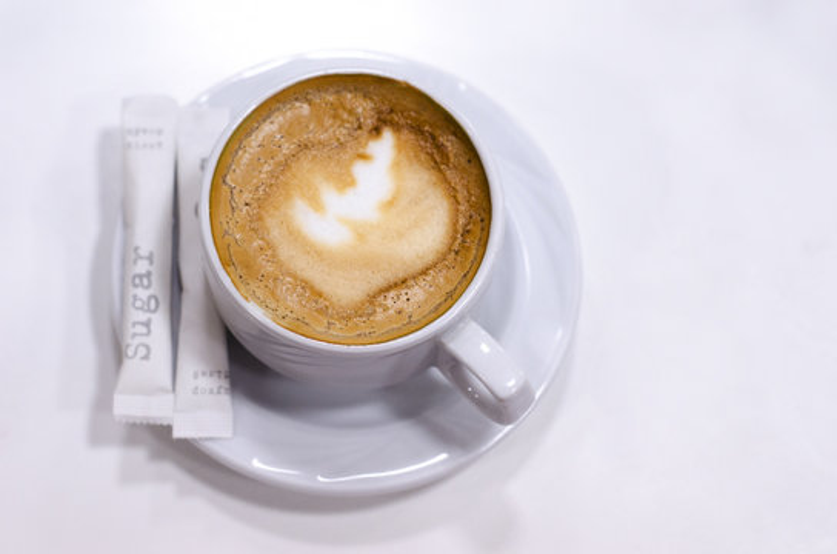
What's the distance from my viewpoint to the cup handle seen at 485,373? Measure in cm. -> 35.4 centimeters
What's the distance from my viewpoint to the white sugar packet seen at 194,299? Measure in cm. -> 40.2 centimeters
What's the distance from my viewpoint to the point at 670,343? Measure in cm. -> 44.4 centimeters
What's the distance from my viewpoint to the saucer seen at 426,399? Measure in cm. -> 39.9 centimeters
